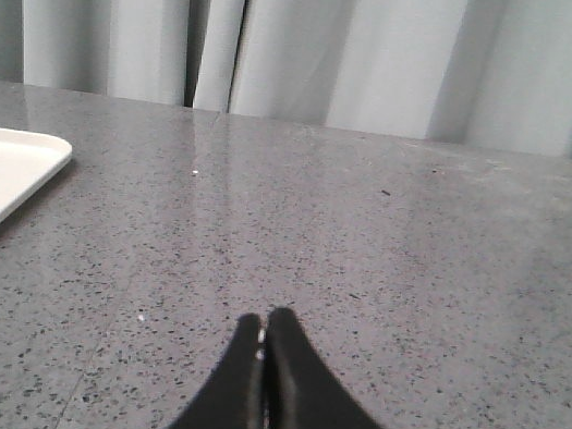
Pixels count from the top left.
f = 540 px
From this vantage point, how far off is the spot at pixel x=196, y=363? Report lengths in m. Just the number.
0.238

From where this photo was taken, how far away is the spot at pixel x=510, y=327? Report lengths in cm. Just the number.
30.1

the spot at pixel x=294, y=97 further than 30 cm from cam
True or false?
true

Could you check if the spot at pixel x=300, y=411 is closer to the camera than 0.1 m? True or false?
true

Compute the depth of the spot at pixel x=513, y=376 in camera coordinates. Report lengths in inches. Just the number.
10.4

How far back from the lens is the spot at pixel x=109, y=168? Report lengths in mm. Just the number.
421

